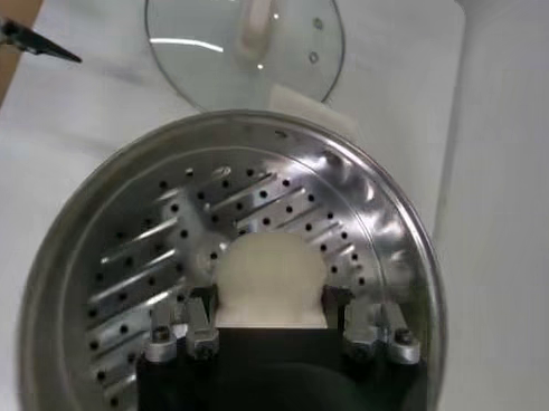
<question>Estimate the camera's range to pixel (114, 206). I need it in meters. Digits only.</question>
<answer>0.290</answer>
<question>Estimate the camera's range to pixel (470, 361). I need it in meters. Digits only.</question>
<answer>0.458</answer>
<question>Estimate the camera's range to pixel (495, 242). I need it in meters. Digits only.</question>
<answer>0.473</answer>
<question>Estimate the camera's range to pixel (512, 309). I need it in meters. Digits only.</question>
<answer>0.428</answer>
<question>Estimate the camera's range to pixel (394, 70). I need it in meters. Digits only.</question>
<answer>0.587</answer>
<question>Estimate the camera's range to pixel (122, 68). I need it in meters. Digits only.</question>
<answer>0.468</answer>
